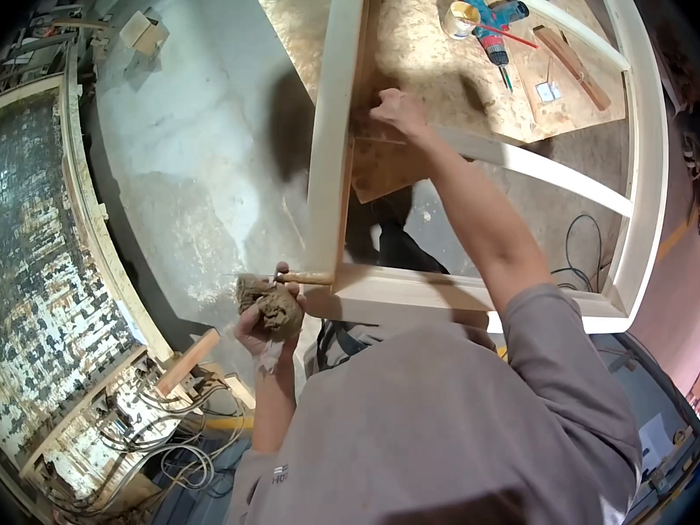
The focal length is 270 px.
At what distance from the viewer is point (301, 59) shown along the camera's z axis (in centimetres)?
42.9

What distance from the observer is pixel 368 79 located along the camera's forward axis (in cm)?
41.8

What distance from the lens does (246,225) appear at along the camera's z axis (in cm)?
137.4

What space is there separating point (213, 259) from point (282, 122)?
870 mm

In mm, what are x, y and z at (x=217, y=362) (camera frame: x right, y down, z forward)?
(-1001, 750, 1761)

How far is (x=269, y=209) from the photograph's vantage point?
1354 millimetres

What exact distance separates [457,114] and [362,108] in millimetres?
195

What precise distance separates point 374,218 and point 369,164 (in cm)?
84.6

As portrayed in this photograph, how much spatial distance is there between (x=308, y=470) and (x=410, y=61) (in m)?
0.668

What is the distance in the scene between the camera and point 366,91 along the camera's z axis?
1.400 ft

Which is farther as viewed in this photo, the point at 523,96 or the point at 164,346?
the point at 164,346

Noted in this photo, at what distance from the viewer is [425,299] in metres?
0.450

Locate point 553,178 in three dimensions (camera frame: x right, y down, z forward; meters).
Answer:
(0.432, -0.183, 0.434)

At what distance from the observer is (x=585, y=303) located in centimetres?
38.3

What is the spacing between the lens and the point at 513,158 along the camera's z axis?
0.427 meters

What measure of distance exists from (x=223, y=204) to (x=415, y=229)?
1.036 meters

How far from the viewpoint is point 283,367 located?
389 millimetres

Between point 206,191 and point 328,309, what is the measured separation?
1.306 metres

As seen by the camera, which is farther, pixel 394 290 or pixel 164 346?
pixel 164 346

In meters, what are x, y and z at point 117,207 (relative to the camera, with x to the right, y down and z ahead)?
(-1.710, -0.422, 1.402)
